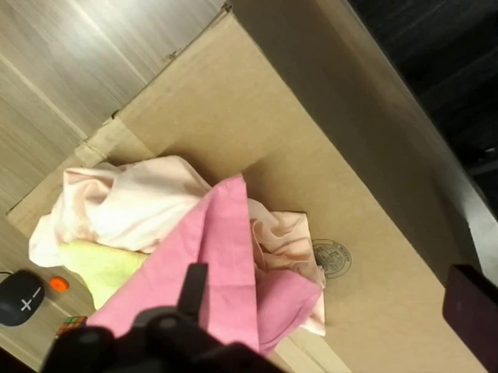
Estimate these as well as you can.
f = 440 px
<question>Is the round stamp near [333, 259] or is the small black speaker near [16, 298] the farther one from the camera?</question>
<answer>small black speaker</answer>
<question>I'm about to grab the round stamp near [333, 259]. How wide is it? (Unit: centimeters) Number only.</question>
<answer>3.3</answer>
